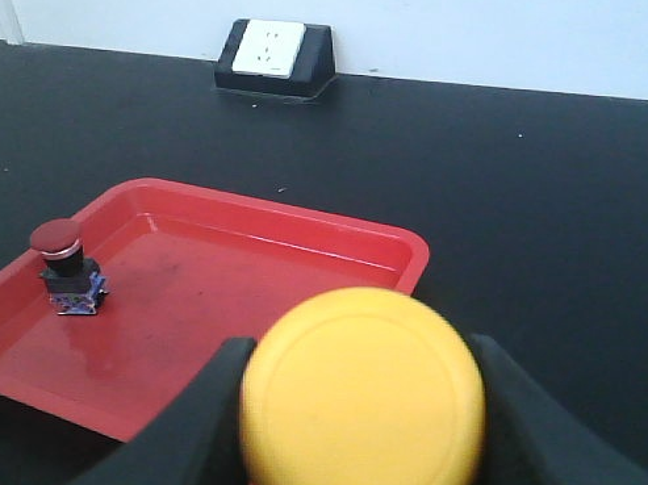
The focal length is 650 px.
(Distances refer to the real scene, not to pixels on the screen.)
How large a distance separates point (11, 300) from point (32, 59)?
640 mm

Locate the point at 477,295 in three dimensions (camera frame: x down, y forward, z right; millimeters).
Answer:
(44, 537, 127)

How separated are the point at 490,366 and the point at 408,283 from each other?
408 millimetres

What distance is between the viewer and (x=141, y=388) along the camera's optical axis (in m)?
0.49

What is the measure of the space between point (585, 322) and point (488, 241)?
0.12m

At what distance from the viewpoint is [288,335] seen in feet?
0.35

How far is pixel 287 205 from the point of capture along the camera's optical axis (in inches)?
23.94

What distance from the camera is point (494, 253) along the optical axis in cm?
58.0

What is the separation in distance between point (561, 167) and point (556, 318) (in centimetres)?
23.4

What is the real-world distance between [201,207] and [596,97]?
50.8cm

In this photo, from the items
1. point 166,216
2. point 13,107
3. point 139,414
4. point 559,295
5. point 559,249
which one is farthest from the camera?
point 13,107

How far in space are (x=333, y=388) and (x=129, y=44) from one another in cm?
105.7

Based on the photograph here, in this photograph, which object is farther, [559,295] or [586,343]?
[559,295]

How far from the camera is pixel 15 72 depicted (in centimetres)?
102.6

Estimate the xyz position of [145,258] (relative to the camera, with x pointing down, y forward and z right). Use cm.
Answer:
(1.4, 61.2, -16.4)

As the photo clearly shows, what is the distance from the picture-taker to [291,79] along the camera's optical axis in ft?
2.84

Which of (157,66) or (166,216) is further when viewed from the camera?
(157,66)

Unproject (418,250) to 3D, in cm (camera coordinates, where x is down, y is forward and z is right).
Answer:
(0.7, 54.0, 7.9)

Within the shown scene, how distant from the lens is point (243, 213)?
24.32 inches

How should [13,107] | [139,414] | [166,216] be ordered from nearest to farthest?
[139,414], [166,216], [13,107]

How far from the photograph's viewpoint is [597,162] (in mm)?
684

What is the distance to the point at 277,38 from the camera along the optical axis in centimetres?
89.4

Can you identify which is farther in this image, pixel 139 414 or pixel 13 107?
pixel 13 107
